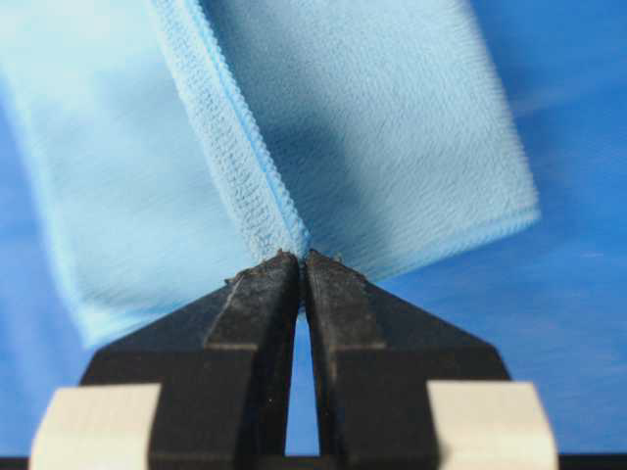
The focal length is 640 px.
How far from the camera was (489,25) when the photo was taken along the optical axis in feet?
0.73

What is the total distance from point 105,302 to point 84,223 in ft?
0.09

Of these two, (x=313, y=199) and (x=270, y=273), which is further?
(x=313, y=199)

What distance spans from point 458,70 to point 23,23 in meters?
0.15

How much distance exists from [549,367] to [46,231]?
0.18m

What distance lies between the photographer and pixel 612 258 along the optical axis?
21.9cm

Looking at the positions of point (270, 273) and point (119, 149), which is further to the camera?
point (119, 149)

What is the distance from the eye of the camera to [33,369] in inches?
9.15

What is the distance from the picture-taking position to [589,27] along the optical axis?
0.22 m

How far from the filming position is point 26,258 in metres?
0.23

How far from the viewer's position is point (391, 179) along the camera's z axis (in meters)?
0.20

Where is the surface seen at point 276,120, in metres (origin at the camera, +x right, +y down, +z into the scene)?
(-0.010, -0.039, 0.203)

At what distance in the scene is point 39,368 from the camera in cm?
23.2

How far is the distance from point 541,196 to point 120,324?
0.15 meters

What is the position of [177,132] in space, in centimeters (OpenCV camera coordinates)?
(-4.6, -3.9, 22.0)

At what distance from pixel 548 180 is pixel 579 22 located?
5.6 cm

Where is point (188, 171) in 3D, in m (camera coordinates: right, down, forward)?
(-0.042, -0.025, 0.220)

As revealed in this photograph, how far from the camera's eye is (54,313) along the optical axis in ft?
0.76

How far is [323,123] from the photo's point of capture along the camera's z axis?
20.3 centimetres

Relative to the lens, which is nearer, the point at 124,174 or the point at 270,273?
the point at 270,273

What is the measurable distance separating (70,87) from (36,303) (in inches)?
3.10
